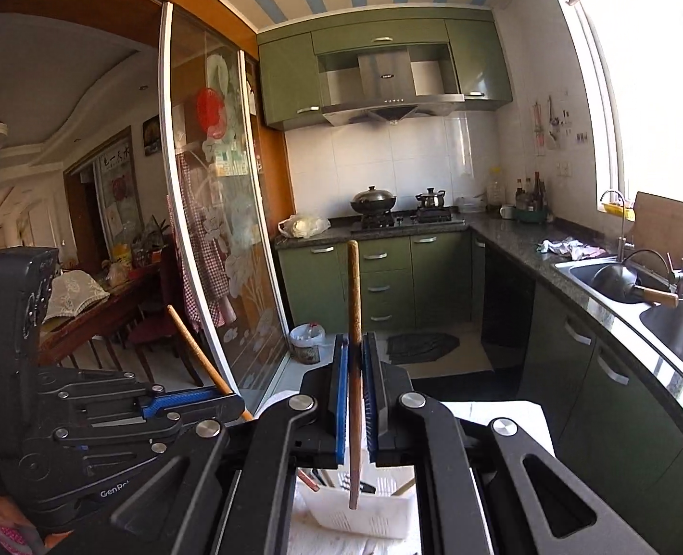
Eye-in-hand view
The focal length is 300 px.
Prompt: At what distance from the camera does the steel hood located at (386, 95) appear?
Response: 1.72 meters.

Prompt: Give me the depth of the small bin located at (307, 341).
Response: 1.90 meters.

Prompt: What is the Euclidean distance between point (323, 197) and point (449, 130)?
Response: 1.16 meters.

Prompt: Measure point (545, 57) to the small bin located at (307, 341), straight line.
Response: 2.36 meters.

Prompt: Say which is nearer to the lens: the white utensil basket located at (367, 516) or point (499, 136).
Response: The white utensil basket located at (367, 516).

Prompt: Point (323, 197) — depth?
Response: 2.34 meters.

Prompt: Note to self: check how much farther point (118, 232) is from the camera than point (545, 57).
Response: 1.84 meters.

